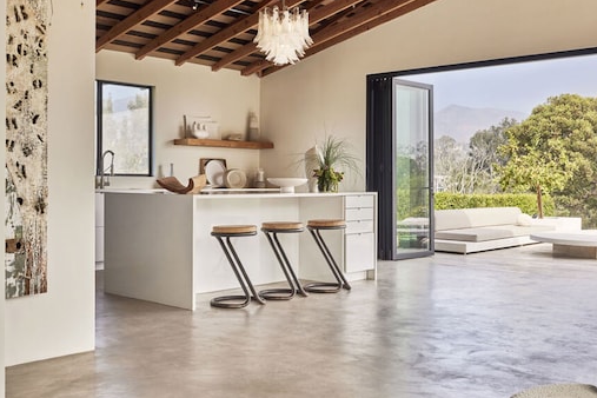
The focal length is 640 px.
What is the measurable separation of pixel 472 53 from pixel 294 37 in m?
3.11

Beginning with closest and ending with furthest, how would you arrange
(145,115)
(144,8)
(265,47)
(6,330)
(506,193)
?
(6,330), (265,47), (144,8), (145,115), (506,193)

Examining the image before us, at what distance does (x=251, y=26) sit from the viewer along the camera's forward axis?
25.1 feet

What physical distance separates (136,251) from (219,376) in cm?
241

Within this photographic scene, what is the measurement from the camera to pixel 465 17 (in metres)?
7.55

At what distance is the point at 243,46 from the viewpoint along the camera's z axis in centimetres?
871

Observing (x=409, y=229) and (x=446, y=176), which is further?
(x=446, y=176)

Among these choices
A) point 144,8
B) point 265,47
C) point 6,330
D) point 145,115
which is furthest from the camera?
point 145,115

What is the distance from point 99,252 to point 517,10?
18.1 feet

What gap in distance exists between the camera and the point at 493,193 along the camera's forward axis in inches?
593

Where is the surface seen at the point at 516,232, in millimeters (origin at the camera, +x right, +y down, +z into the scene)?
(3477, 536, 10034)

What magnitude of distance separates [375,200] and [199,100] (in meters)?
3.76

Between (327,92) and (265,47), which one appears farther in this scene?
(327,92)

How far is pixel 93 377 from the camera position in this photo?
320 centimetres

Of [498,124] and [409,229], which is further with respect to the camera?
[498,124]

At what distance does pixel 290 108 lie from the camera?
939 centimetres

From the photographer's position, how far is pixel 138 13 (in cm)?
729

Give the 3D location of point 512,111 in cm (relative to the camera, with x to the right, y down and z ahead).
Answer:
(515, -211, 1508)

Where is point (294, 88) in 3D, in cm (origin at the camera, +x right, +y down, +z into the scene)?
(-5, -161, 932)

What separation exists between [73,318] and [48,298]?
19 cm

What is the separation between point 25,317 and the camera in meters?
3.49

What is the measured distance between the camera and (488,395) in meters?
2.85

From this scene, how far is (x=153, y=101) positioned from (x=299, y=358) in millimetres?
5905
